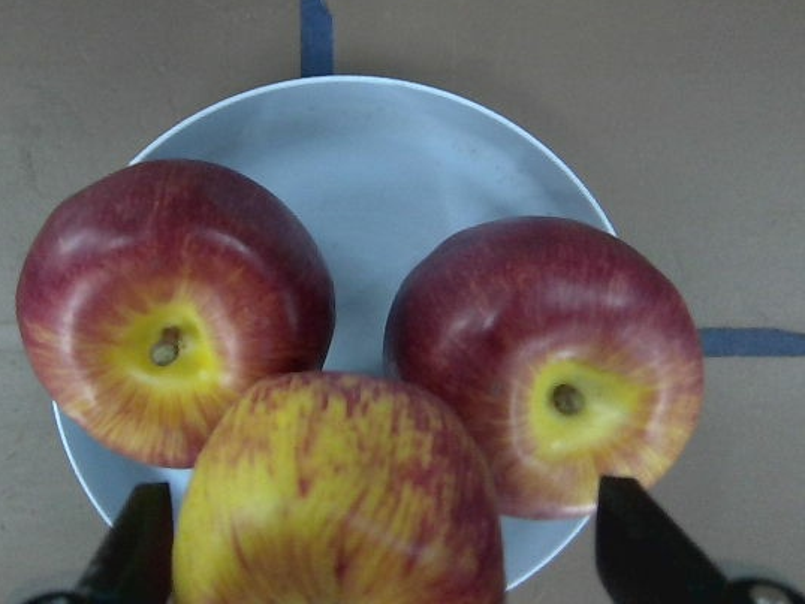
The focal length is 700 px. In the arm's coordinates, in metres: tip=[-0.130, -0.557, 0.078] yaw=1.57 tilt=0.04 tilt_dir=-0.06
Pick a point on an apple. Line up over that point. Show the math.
Apple: at (174, 286)
Where the gripper would land: (366, 385)
Gap right in the image ≈ -0.045 m
Gap up in the image ≈ 0.051 m
Image right, in the arm's axes = (cos(yaw), sin(yaw)) = (cos(1.57), sin(1.57)) = (0.001, 1.000)
Image up, in the arm's axes = (-sin(yaw), cos(yaw)) = (-1.000, 0.001)
Move = gap right * image right + gap up * image up = -0.045 * (0.001, 1.000) + 0.051 * (-1.000, 0.001) = (-0.051, -0.045) m
Goal = tip + move = (-0.130, -0.557) + (-0.051, -0.045) = (-0.181, -0.602) m
Length of the move = sqrt((-0.051)^2 + (-0.045)^2) = 0.068 m
Lined up before moving (within 0.02 m)? 0.068 >= 0.02, so no
